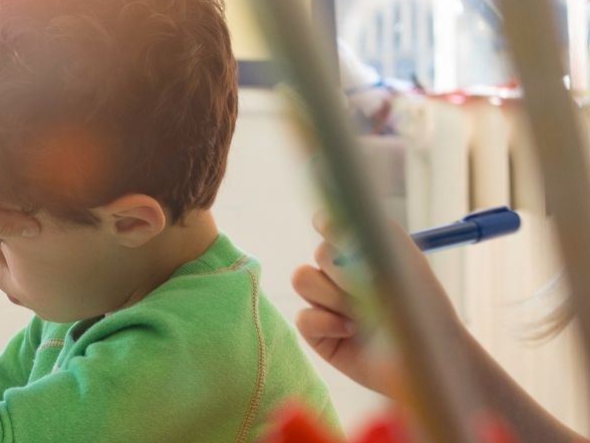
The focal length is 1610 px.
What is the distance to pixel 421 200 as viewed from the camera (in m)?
3.12

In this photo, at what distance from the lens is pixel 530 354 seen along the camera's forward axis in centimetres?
329

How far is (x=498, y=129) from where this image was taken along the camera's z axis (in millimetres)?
3181

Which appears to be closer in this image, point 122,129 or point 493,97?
point 122,129

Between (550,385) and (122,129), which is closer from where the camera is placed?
(122,129)

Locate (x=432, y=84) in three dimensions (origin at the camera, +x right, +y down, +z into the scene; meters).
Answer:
(0.29, -0.29, 3.47)

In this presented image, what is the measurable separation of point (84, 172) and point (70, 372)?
14cm

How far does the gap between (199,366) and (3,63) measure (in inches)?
10.0

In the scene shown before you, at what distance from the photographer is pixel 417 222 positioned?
299 centimetres

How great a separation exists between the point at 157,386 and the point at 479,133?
87.3 inches

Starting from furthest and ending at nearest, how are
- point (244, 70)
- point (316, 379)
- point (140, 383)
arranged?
point (244, 70) → point (316, 379) → point (140, 383)

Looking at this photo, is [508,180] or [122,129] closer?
[122,129]

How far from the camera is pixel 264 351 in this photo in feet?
3.60

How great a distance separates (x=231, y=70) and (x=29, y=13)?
17 centimetres

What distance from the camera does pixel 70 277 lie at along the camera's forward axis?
114 cm

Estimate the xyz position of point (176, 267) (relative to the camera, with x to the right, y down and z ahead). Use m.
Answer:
(-0.09, 0.03, 1.17)

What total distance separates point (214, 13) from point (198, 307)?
0.24m

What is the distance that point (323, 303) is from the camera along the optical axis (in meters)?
0.96

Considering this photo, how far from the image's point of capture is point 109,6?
1106mm

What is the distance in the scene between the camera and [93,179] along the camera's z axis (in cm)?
110

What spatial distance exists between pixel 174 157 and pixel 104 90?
0.07 meters

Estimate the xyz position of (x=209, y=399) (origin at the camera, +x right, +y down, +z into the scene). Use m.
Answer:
(-0.06, 0.12, 1.04)

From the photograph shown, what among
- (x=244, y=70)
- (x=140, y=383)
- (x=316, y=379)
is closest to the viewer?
(x=140, y=383)
